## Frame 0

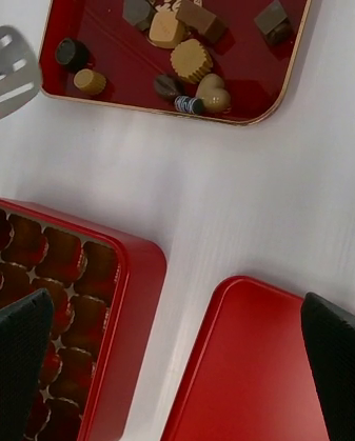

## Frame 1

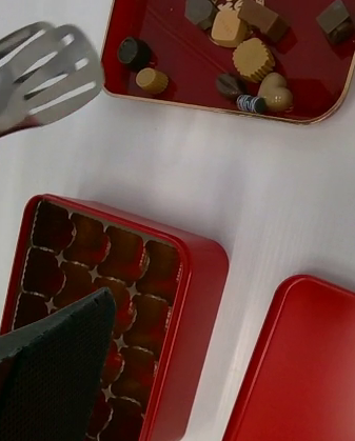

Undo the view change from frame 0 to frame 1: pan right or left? Right
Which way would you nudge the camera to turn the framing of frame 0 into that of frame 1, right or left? Left
